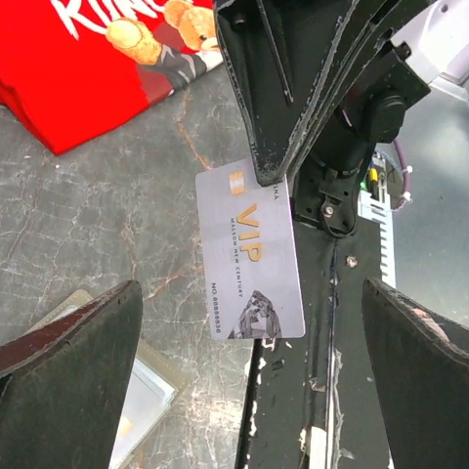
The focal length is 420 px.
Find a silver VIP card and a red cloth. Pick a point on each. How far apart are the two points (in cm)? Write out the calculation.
Silver VIP card: at (250, 264), depth ≈ 20.0 cm
Red cloth: at (40, 65), depth ≈ 37.8 cm
Gap in the image plane ≈ 25.4 cm
Depth gap = 37.8 - 20.0 = 17.8 cm
Distance = sqrt(gap in the image plane^2 + depth gap^2) = sqrt(25.4^2 + 17.8^2) = 31.0 cm
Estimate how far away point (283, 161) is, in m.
0.186
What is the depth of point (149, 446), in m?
0.271
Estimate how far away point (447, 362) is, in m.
0.082
